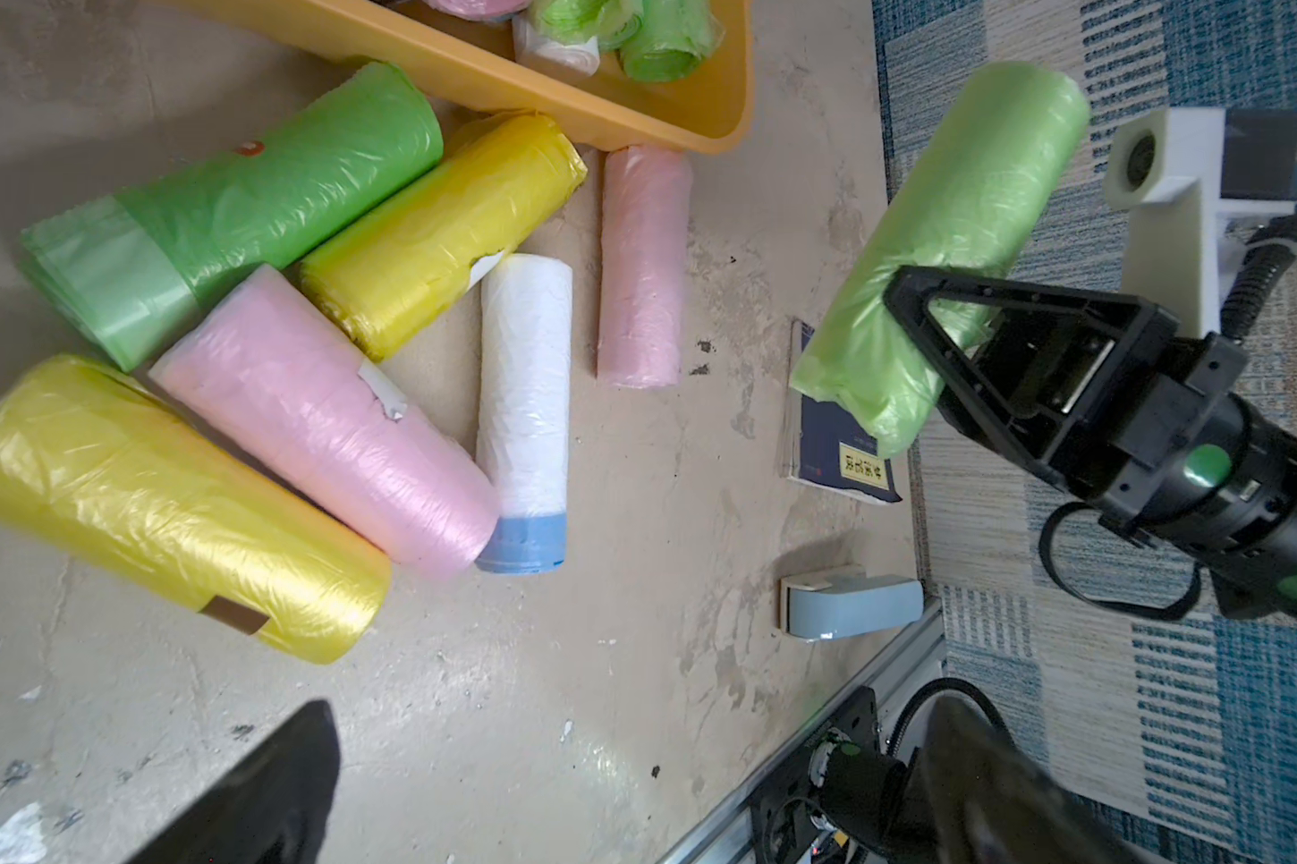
<question>If a second camera were placed far out along the first camera's view direction, facing back at it, which object would it see as more distant, the dark blue book or the pink roll at column 267, row 368?</question>
<answer>The pink roll</answer>
<question>If the dark blue book tows the pink roll at column 267, row 368 behind it, which way is the pair heading in the image, right or left?</question>
<answer>Right</answer>
<question>Is the yellow roll at column 76, row 461 closer to the image's left edge than to its right edge?</question>
<answer>Yes</answer>
<question>To guard the pink roll at column 267, row 368 against a sideways collision with the dark blue book, on which side of the pink roll at column 267, row 368 should a bumper go, left or right?</question>
<answer>Right</answer>
<question>If the robot grabbed at the view's centre and missed the yellow roll at column 76, row 461, which way should the next attempt move, right or left?</question>
<answer>Left</answer>
